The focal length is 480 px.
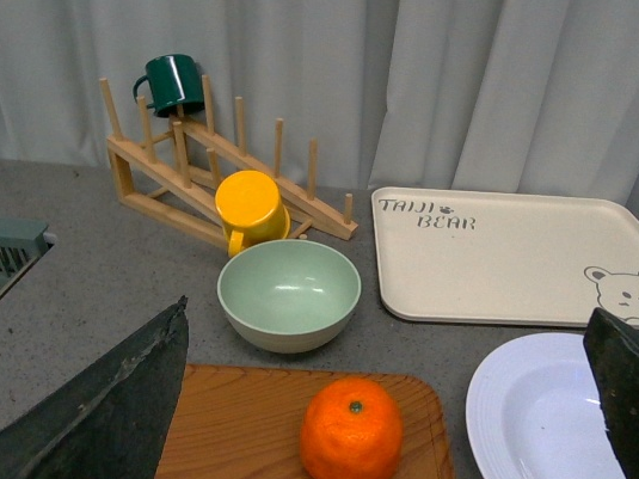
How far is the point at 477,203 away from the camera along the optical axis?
713 mm

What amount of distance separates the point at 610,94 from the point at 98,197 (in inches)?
28.75

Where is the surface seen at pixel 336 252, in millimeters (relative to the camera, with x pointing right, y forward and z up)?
(18, 501, -14)

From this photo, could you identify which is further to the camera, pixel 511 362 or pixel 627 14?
pixel 627 14

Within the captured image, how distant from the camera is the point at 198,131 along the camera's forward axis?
2.234 ft

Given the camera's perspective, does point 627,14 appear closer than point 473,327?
No

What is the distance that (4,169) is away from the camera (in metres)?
0.766

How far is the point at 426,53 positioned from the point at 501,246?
0.272 meters

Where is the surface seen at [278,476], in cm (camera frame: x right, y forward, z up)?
(-3.0, 35.2, -17.4)

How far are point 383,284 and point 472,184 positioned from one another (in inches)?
10.59

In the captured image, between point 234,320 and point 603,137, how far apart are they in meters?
0.576

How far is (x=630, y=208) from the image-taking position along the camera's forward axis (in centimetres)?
73.6

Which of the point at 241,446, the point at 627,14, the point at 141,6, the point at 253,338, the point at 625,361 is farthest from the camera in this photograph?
the point at 141,6

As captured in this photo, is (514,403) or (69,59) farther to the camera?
(69,59)

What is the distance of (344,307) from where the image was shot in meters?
0.472

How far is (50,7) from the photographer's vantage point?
0.654 metres

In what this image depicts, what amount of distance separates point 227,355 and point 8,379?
0.190 m

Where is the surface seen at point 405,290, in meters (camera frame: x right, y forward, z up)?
(0.098, 0.541, -0.059)

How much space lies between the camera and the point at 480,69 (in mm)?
632

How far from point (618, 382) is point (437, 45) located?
0.597 metres

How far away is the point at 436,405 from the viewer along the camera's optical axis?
40.7 cm

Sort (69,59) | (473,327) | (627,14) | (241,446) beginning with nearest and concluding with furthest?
(241,446) → (473,327) → (627,14) → (69,59)

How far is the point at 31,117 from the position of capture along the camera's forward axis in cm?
74.5
